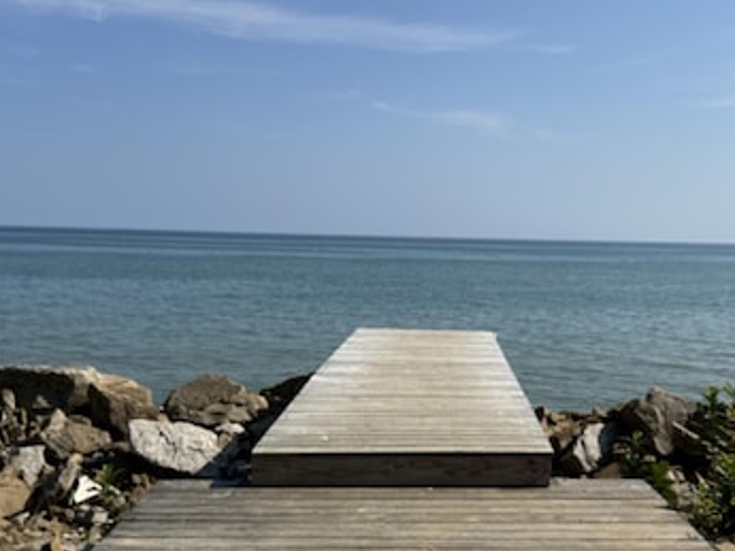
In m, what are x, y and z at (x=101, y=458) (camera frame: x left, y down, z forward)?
(2.52, 1.75, 8.74)

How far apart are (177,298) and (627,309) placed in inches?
708

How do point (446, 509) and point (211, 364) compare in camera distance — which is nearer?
point (446, 509)

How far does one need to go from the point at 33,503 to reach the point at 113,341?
16878 mm

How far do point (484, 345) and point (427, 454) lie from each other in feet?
19.9

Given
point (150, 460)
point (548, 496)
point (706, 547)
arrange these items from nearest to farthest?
point (706, 547)
point (548, 496)
point (150, 460)

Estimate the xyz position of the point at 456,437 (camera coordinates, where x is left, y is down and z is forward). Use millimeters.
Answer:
(-636, 1152, 6396)

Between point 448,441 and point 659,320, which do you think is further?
point 659,320

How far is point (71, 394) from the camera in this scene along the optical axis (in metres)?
10.9

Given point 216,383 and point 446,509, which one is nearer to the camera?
point 446,509

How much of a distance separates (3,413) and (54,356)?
437 inches

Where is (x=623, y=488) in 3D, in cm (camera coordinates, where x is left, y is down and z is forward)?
(-165, 138, 576)

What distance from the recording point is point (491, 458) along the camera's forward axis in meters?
5.89

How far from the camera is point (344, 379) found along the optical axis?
9.02 metres

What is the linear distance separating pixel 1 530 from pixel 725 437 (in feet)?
20.9

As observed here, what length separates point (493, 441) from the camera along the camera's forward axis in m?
6.22

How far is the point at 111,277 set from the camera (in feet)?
175

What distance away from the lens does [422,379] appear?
29.8 feet

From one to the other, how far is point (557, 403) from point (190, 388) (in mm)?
7211

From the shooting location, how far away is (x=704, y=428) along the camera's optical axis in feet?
29.1

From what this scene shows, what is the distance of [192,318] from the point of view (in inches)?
1173

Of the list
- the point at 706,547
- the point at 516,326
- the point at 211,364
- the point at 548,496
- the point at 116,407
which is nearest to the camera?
the point at 706,547

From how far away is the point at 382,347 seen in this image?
37.8 feet
